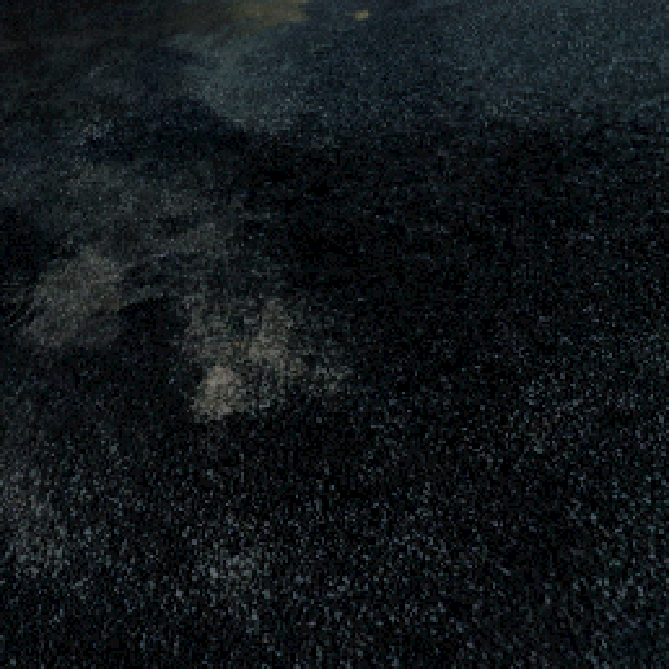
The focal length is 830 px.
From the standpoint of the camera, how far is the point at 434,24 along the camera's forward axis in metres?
3.58

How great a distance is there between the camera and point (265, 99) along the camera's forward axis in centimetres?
330

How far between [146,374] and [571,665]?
1.15 m

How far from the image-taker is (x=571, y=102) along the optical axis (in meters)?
2.98

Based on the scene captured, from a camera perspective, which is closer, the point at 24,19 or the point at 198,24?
the point at 198,24

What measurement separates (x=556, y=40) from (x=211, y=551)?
2.44 m

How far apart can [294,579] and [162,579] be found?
28 centimetres

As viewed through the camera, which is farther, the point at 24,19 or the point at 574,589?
the point at 24,19

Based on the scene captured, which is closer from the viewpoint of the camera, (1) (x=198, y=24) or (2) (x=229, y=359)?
(2) (x=229, y=359)

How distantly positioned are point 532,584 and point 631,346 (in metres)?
0.67

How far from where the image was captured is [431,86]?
3190 mm

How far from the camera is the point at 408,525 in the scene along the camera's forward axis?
189 cm

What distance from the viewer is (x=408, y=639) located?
5.67 ft

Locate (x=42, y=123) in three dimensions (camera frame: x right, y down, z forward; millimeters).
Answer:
(-1293, -923, 3444)

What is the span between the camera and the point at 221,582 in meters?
1.83

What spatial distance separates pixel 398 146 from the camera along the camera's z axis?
2.92m

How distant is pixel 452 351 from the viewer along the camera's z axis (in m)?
2.22

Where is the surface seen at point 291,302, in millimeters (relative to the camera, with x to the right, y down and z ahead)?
(-130, -100, 2409)

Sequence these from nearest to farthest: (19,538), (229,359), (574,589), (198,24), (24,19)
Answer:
(574,589)
(19,538)
(229,359)
(198,24)
(24,19)

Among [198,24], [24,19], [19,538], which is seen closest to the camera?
[19,538]

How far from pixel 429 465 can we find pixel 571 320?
0.56m

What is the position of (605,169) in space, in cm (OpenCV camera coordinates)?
(80, -52, 267)

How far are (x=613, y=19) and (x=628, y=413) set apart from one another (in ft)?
6.57
